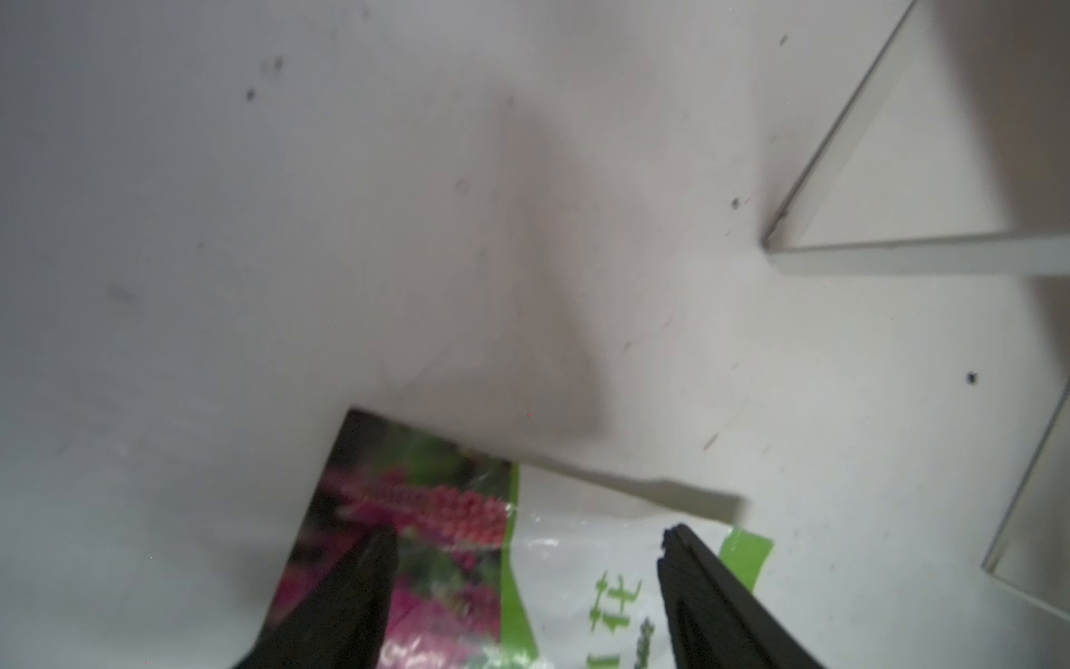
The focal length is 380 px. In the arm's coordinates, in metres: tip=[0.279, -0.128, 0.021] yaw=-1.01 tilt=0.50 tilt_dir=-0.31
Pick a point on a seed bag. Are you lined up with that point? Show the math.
Seed bag: pixel (462, 522)
Going straight down, the gripper lands at: (516, 518)
Error right in the picture ≈ -0.015 m
Error up in the picture ≈ 0.003 m
Picture right, in the arm's axes = (cos(yaw), sin(yaw)) = (cos(-1.01), sin(-1.01)) = (0.532, -0.847)
Picture up, in the arm's axes = (-sin(yaw), cos(yaw)) = (0.847, 0.532)
Move = error right × picture right + error up × picture up = -0.015 × (0.532, -0.847) + 0.003 × (0.847, 0.532) = (-0.005, 0.014) m
Target = tip + move = (0.279, -0.128) + (-0.005, 0.014) = (0.274, -0.114) m
Length of the move = √((-0.005)² + 0.014²) = 0.015 m
Lined up (within 0.02 m)? 0.015 < 0.02, so yes
